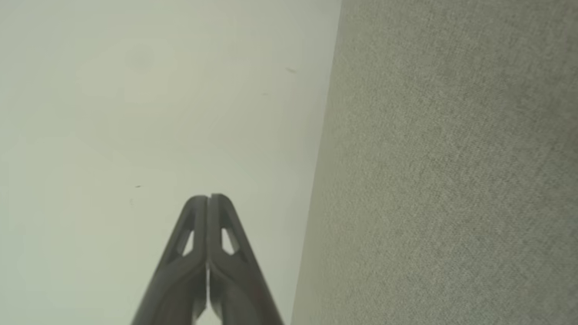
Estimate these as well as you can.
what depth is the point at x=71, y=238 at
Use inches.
~22.3 inches
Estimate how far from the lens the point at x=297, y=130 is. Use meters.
~0.593 meters
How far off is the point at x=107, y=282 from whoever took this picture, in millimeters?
~614 millimeters
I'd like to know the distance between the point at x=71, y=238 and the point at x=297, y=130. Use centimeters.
~41.0 centimeters
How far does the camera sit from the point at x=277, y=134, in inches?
~23.3 inches
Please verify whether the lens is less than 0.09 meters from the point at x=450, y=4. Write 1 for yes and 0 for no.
0
